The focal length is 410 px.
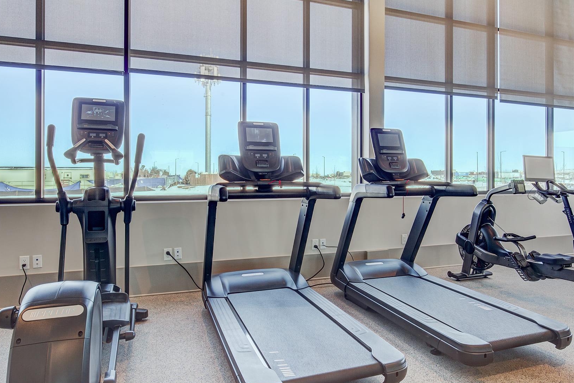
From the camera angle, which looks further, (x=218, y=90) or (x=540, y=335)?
(x=218, y=90)

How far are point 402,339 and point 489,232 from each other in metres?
1.80

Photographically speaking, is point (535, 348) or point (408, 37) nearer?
point (535, 348)

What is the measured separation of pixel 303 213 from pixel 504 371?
198 cm

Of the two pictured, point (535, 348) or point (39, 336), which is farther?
point (535, 348)

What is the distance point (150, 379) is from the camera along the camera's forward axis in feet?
8.03

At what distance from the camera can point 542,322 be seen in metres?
2.60

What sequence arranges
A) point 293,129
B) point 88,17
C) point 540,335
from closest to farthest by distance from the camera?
point 540,335 → point 88,17 → point 293,129

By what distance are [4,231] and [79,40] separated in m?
1.76

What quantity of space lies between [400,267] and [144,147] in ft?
9.06

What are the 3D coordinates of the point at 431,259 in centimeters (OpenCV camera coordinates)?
(176, 82, 495)

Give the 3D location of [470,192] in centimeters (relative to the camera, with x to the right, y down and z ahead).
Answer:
(167, 1, 365)

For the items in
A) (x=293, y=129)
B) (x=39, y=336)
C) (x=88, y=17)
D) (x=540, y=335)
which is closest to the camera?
(x=39, y=336)

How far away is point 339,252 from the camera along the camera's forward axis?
3.97m

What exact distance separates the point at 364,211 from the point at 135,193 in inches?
93.7

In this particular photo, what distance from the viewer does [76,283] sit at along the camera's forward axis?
1.79m

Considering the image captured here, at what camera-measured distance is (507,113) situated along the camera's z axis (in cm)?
548

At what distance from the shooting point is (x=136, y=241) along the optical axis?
3962 mm

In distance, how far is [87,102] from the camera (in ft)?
10.1

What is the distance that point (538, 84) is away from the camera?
546cm

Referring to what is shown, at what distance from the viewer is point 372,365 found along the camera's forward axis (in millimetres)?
2153

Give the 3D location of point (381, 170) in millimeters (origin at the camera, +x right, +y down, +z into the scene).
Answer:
(856, -189, 3683)

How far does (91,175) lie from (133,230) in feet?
2.37
